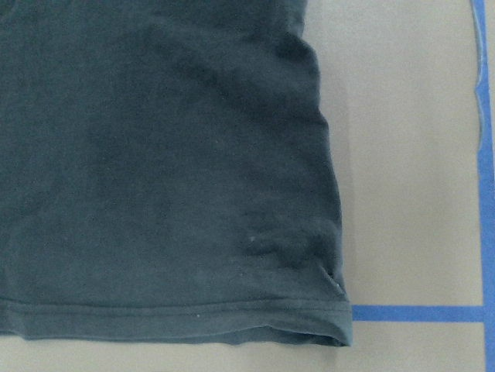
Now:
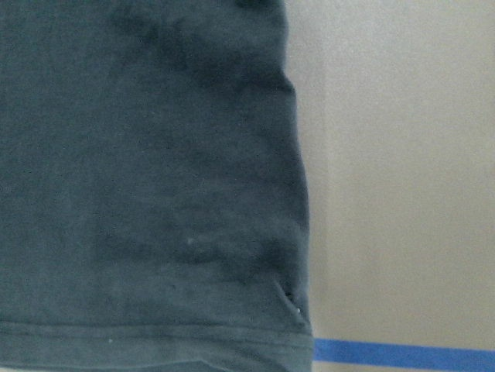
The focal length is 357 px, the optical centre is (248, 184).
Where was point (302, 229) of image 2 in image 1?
[337, 226]
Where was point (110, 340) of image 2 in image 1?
[198, 315]
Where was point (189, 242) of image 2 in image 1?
[251, 240]
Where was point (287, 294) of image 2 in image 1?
[329, 274]
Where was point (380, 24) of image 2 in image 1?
[388, 68]
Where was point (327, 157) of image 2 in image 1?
[352, 171]
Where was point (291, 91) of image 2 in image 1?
[325, 124]
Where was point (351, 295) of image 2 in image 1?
[374, 272]
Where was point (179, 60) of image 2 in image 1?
[235, 100]
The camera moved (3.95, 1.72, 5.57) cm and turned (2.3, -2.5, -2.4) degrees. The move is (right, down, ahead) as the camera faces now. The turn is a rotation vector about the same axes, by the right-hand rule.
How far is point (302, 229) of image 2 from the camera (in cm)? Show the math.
Same point in image 1: (337, 226)
Lens distortion: small
Without the rotation = (337, 226) rotated by (-2.3, 2.5, 2.4) degrees = (352, 245)
Parallax in x = 352 − 302 = 50 px
Pixels from centre = 352 − 248 = 104 px
Depth = (focal length × move right − pixels from centre × move ahead) ÷ parallax = (357 × 3.95 − 104 × 5.57) ÷ 50 = (1410.15 − 579.28) ÷ 50 = 830.87 ÷ 50 = 16.6 cm
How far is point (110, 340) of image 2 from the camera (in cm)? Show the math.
Same point in image 1: (198, 315)
Lens distortion: small
Without the rotation = (198, 315) rotated by (-2.3, 2.5, 2.4) degrees = (207, 329)
Parallax in x = 207 − 110 = 97 px
Pixels from centre = 207 − 248 = -41 px
Depth = (focal length × move right − pixels from centre × move ahead) ÷ parallax = (357 × 3.95 − (-41) × 5.57) ÷ 97 = (1410.15 − (-228.37)) ÷ 97 = 1638.52 ÷ 97 = 16.9 cm
